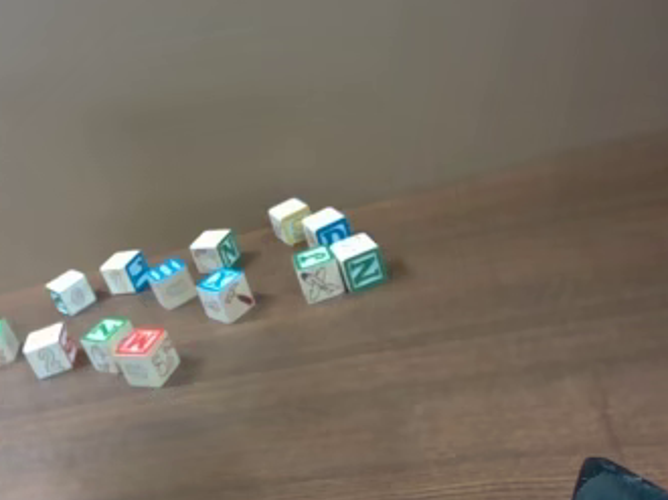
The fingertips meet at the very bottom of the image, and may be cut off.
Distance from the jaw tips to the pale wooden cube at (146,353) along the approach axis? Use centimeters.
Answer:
31.1 centimeters
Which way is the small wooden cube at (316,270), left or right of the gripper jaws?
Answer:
Right
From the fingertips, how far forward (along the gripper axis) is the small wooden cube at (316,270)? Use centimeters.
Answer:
36.4 centimeters
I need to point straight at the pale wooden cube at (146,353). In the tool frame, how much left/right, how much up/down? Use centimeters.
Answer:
Left 7.7 centimeters, then down 18.3 centimeters
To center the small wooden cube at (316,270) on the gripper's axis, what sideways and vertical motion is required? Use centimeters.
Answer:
Right 4.3 centimeters, then down 14.5 centimeters
